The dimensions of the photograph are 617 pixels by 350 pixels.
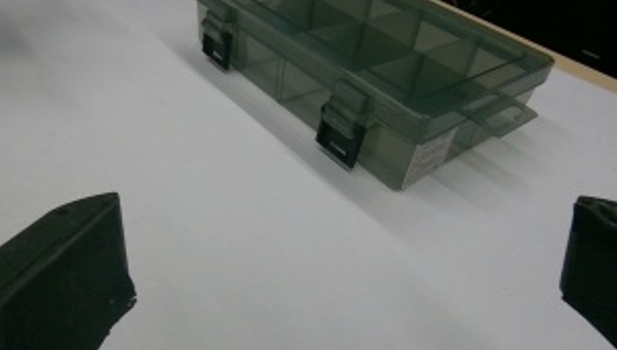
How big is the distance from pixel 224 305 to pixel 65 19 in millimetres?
270

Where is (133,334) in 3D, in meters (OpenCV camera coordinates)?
(-0.060, 0.055, 0.153)

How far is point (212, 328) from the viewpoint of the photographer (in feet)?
0.520

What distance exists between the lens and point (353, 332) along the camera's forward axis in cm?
16.5

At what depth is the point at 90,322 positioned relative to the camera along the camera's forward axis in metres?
0.074

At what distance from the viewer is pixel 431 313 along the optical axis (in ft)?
0.576

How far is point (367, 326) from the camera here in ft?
0.551

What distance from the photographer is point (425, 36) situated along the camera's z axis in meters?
0.327

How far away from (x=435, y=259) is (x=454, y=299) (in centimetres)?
2.0

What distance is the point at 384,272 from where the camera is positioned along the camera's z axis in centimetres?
18.8

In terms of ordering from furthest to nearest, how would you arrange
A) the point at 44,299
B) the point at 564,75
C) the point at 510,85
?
the point at 564,75, the point at 510,85, the point at 44,299

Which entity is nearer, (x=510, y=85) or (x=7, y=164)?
(x=7, y=164)

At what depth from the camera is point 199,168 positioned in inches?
8.76

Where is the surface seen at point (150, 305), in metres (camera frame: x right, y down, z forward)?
(-0.058, 0.047, 0.162)

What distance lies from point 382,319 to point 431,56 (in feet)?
0.544

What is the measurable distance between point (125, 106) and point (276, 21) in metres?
0.098

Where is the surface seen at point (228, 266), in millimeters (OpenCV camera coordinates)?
(-32, 37, 180)

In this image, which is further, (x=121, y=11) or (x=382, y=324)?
(x=121, y=11)

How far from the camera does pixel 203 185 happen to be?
0.700 ft

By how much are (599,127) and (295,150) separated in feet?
0.712

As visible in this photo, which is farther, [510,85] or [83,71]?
[83,71]

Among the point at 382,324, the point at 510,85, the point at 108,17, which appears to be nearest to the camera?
the point at 382,324

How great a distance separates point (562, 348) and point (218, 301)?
0.434ft
